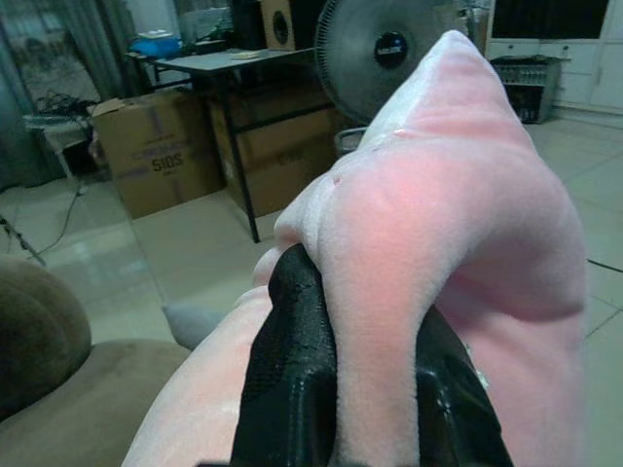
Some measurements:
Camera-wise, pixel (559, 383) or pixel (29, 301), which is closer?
Pixel (559, 383)
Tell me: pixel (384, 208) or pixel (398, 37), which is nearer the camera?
Pixel (384, 208)
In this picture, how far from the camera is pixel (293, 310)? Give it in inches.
2.6 inches
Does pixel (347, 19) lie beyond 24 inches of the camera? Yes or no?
Yes
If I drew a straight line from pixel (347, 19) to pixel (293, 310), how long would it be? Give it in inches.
50.1 inches
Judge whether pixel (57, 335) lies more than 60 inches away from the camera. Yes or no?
No
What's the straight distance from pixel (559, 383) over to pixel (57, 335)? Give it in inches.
29.8 inches
